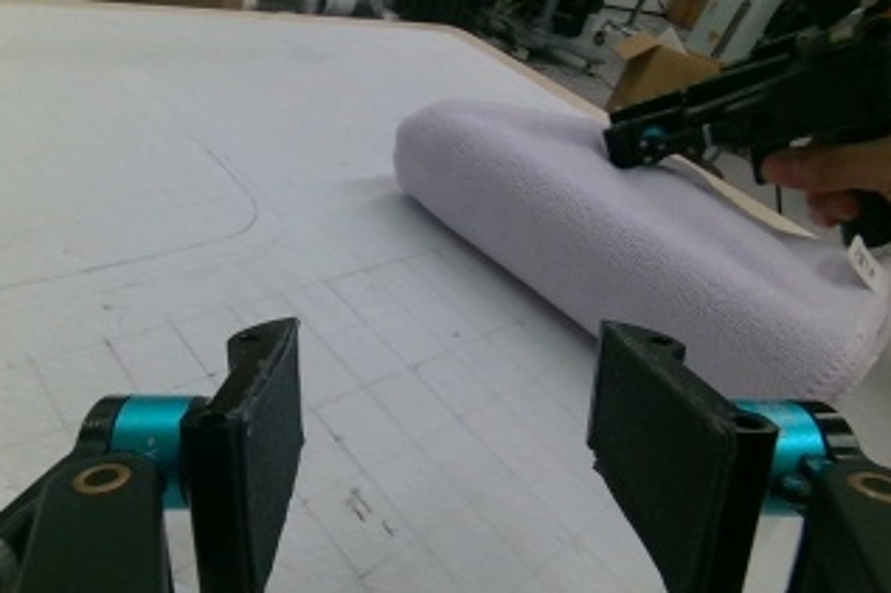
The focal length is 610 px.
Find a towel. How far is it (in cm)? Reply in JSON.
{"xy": [631, 245], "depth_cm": 21.5}
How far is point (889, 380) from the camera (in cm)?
28.8
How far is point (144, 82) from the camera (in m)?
0.299
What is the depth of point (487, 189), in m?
0.242
